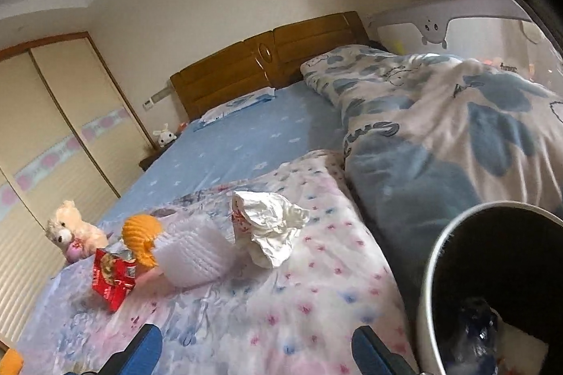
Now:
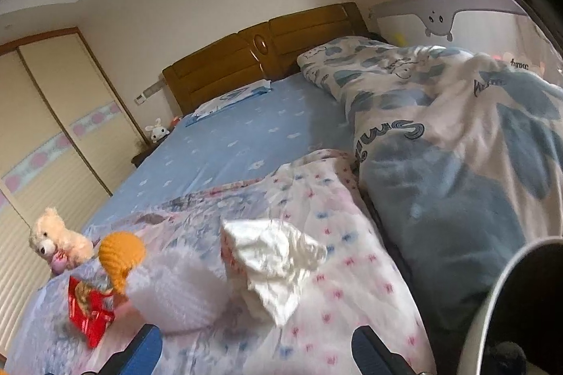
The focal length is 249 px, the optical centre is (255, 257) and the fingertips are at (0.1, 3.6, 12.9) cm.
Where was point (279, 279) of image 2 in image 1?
[275, 236]
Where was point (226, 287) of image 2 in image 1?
[235, 247]
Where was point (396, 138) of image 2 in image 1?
[375, 136]
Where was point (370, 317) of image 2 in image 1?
[345, 263]
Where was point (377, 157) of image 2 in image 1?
[358, 152]
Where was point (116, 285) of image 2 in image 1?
[139, 256]
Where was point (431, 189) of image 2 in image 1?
[401, 174]
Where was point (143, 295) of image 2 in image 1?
[168, 250]
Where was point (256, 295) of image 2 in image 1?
[258, 245]
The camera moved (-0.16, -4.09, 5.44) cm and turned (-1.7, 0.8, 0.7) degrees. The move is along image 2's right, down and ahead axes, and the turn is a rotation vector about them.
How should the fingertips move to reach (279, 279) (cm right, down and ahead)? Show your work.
Match in image 1: (275, 236)
Lens distortion: small
Without the rotation = (275, 236) rotated by (1.7, -0.8, -0.7) degrees = (271, 228)
Shift in y = 228 − 279 = -51 px
Pixels from centre = 228 − 257 = -29 px
Depth = (focal length × move down − pixels from centre × move ahead) / shift = (249 × (-4.09) − (-29) × 5.44) / (-51) = (-1018.41 − (-157.76)) / (-51) = -860.65 / (-51) = 16.9 cm
Right of the camera = (x − centre x) × depth / focal length = (279 − 255) × 16.9 / 249 = 1.6 cm
Down from the camera = (y − centre y) × depth / focal length = (279 − 257) × 16.9 / 249 = 1.5 cm
Offset = (right, down, depth) − fingertips = (1.6, 1.5, 16.9) − (0.1, 3.6, 12.9) = (1.5, -2.1, 4.0) cm
Would the fingertips close on that exact spot? no
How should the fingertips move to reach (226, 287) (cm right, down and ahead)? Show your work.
Match in image 1: (235, 247)
Lens distortion: small
Without the rotation = (235, 247) rotated by (1.7, -0.8, -0.7) degrees = (231, 240)
Shift in y = 240 − 287 = -47 px
Pixels from centre = 240 − 257 = -17 px
Depth = (focal length × move down − pixels from centre × move ahead) / shift = (249 × (-4.09) − (-17) × 5.44) / (-47) = (-1018.41 − (-92.48)) / (-47) = -925.93 / (-47) = 19.7 cm
Right of the camera = (x − centre x) × depth / focal length = (226 − 255) × 19.7 / 249 = -2.3 cm
Down from the camera = (y − centre y) × depth / focal length = (287 − 257) × 19.7 / 249 = 2.4 cm
Offset = (right, down, depth) − fingertips = (-2.3, 2.4, 19.7) − (0.1, 3.6, 12.9) = (-2.4, -1.2, 6.8) cm
Would the fingertips close on that exact spot? no
